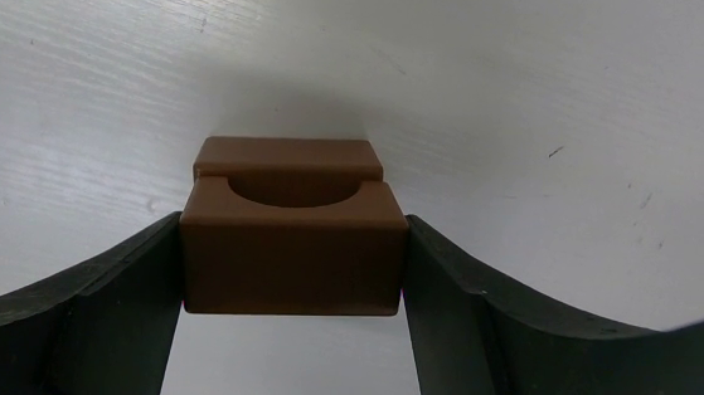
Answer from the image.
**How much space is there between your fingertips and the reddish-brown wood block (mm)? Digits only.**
23

